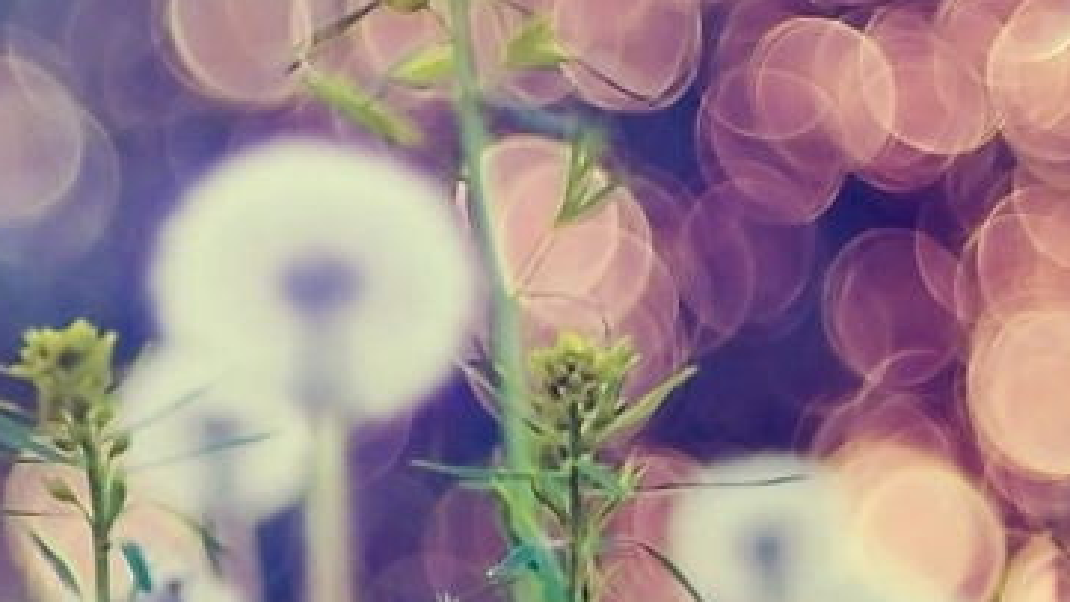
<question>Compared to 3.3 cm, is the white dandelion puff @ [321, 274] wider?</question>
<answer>yes</answer>
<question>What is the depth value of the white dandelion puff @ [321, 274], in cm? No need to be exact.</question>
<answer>about 54 cm</answer>
